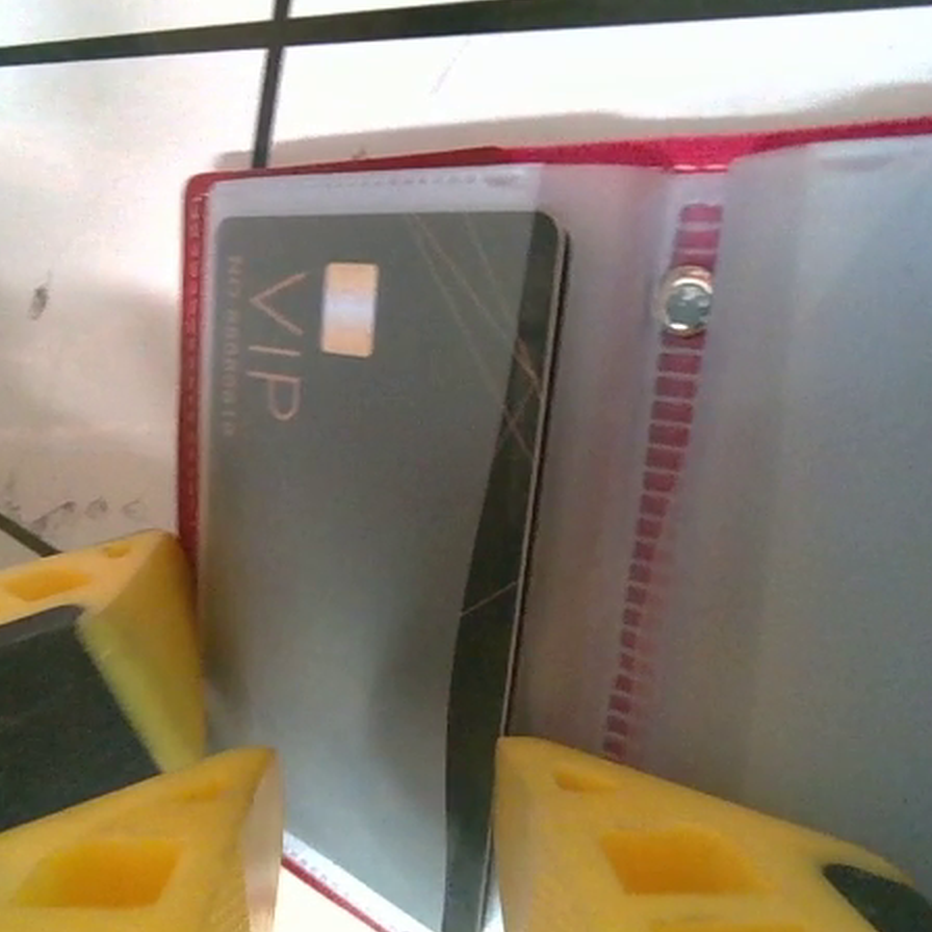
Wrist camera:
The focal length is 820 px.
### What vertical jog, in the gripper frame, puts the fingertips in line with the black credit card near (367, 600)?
Up 12 mm

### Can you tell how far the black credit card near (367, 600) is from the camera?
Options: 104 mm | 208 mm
104 mm

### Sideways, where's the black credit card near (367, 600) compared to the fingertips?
Left 2 mm

